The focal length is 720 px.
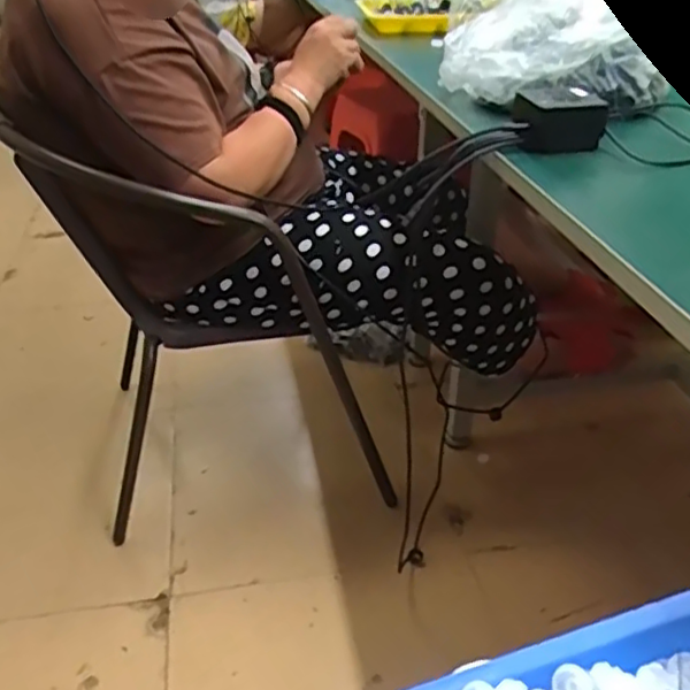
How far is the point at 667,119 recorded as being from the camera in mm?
863

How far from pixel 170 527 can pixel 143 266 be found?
47.8 cm

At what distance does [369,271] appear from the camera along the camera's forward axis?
3.443ft

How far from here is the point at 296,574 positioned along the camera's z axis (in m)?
1.189

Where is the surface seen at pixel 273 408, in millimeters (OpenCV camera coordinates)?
(-162, 144, 1609)

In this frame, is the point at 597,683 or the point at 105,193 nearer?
the point at 597,683

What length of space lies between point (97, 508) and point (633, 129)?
1.066 meters

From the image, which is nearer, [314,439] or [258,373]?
[314,439]

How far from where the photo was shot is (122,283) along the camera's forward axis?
121.6 cm

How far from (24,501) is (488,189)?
3.352 ft

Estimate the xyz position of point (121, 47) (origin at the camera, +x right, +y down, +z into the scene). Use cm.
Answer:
(-27.6, -36.6, 88.2)

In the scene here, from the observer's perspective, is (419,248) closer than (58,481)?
Yes

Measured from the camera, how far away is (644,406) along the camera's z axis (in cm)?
145.7

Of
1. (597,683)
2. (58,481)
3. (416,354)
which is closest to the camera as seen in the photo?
(597,683)

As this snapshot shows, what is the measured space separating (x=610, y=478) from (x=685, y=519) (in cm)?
15.2

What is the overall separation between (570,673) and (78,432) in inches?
52.32

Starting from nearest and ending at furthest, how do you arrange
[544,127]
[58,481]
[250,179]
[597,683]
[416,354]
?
[597,683] → [544,127] → [250,179] → [58,481] → [416,354]

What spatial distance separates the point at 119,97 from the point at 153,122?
5.5 cm

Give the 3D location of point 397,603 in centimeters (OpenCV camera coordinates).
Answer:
(8.2, 40.6, 112.5)

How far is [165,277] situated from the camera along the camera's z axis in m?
1.085

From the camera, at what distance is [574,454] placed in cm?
143.5

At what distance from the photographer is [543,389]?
1.460 meters

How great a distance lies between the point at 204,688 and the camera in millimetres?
1027
